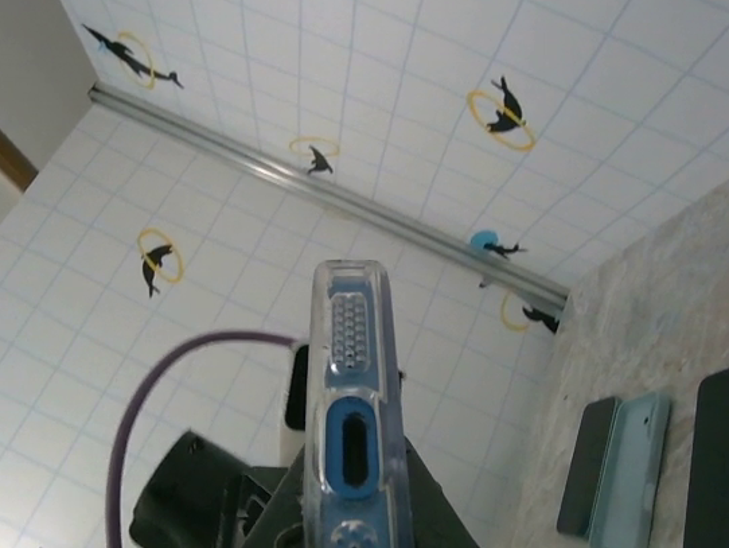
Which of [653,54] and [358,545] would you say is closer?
[358,545]

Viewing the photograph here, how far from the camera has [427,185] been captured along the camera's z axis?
0.838 m

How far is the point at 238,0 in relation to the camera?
2.129 feet

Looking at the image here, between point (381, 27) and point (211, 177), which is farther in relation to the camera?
point (211, 177)

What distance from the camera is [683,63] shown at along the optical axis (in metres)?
0.488

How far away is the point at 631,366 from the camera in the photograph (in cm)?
57.9

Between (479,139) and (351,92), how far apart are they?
0.184 meters

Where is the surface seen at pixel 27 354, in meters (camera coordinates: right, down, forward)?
(-0.543, 0.130, 0.823)

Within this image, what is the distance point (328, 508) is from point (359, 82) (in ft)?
2.262

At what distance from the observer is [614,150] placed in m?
0.614

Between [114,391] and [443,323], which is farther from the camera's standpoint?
[443,323]

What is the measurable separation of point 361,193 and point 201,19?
0.379 m

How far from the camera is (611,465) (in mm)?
518

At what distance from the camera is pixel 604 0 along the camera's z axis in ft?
1.535

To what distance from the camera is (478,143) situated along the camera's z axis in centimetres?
70.2

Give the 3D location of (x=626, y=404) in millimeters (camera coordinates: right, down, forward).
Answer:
(266, 133, 543)

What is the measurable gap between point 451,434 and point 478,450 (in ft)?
0.161
